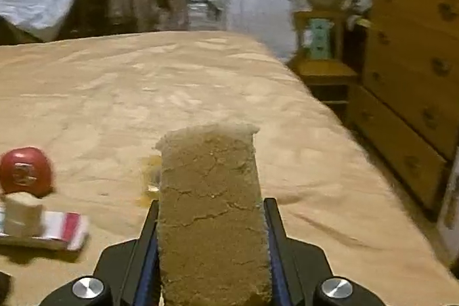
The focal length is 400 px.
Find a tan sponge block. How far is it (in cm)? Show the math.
Location: (213, 223)
Endpoints: (157, 230), (266, 221)
Size in the image = √((266 − 157)² + (230 − 221)²) = 109 px
Real size ≈ 2.8 cm
Depth = focal length × real size / size in the image = 400 × 2.8 / 109 = 10.3 cm
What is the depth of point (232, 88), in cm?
89.9
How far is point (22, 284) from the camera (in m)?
0.348
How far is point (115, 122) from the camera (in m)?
0.744
